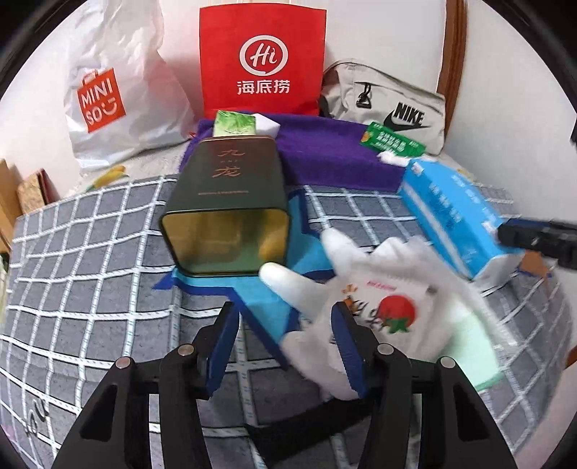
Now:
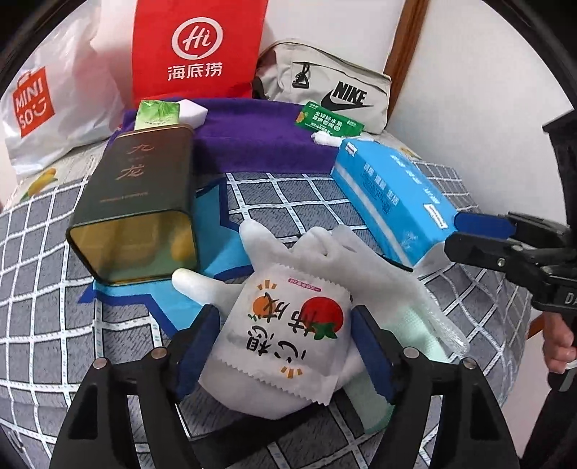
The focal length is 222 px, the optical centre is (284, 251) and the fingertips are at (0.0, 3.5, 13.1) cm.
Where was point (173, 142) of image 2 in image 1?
[262, 150]
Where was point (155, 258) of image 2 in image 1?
[240, 254]
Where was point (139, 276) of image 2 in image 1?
[221, 270]
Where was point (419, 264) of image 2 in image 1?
[477, 277]
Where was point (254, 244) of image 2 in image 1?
[337, 250]
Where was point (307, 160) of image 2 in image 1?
[374, 178]
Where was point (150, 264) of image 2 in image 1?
[235, 260]
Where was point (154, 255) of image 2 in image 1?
[240, 252]
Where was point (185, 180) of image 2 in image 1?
[282, 184]
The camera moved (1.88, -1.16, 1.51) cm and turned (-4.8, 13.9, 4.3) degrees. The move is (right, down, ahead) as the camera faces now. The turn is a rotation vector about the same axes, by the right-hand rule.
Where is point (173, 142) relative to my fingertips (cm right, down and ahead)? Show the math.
Same point in image 1: (262, 150)
Lens distortion: too large to triangulate
Depth by eye ≈ 13.6 cm
Right of the camera ≈ -8.3 cm
Down from the camera ≈ -8.1 cm
From the fingertips = (right, down, depth) − fingertips = (-8.3, -8.1, 13.6) − (0.0, 3.5, 13.1) = (-8.3, -11.6, 0.5) cm
Would the fingertips close on that exact spot? no
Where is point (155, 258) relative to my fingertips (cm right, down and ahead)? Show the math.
Same point in image 1: (240, 254)
Lens distortion: too large to triangulate
Depth by eye ≈ 11.8 cm
Right of the camera ≈ -7.9 cm
Down from the camera ≈ 0.4 cm
From the fingertips = (right, down, depth) − fingertips = (-7.9, 0.4, 11.8) − (0.0, 3.5, 13.1) = (-7.9, -3.1, -1.3) cm
Would the fingertips close on that exact spot? no
